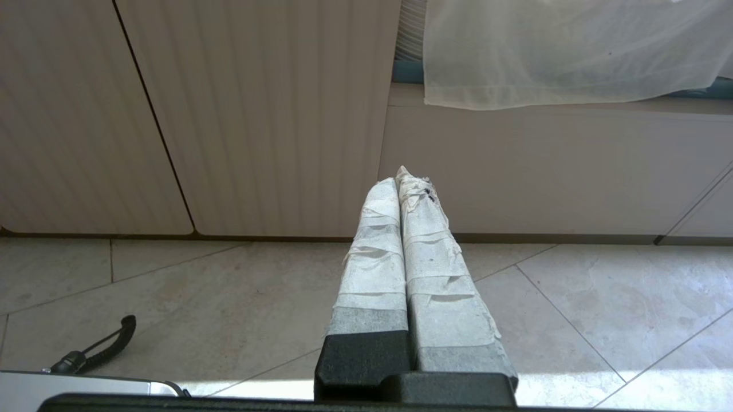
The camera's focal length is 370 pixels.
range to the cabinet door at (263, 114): 667 millimeters
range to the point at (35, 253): 863 millimeters
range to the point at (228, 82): 621 millimeters
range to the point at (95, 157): 711 millimeters
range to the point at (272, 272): 881 millimeters
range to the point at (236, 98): 642 millimeters
